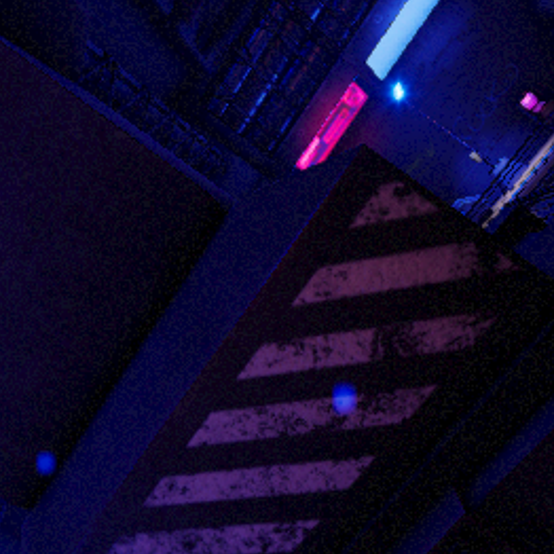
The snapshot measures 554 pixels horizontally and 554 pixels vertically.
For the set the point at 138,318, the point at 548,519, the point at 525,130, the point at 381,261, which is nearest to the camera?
the point at 548,519

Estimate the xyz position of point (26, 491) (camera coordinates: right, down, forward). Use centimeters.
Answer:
(-138, 117, 343)

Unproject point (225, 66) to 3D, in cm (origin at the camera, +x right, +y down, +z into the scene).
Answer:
(-235, -809, 3002)

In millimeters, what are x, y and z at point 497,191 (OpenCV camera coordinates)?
(9001, -3130, 31884)

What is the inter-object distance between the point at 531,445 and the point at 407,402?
53 cm

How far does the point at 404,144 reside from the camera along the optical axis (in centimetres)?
3223

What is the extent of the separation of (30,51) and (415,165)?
28.5m

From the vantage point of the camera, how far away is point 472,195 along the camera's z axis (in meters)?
32.0

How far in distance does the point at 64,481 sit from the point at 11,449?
40 cm

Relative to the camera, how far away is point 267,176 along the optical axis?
29.5 m

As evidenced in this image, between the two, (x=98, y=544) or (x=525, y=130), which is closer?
(x=98, y=544)

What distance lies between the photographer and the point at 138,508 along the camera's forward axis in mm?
2939

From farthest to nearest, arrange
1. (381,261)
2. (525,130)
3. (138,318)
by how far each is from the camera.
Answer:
(525,130) > (138,318) > (381,261)

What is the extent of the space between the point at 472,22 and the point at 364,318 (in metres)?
31.6

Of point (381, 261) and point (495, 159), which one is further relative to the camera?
point (495, 159)

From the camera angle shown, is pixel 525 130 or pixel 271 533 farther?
pixel 525 130

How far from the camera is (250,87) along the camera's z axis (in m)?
29.3

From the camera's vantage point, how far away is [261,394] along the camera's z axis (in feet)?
9.45

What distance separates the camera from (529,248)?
4.68 meters

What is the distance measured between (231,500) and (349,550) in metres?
0.55

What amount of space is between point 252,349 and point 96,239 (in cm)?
104

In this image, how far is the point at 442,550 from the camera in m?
2.36

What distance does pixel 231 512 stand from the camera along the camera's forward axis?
2897 millimetres
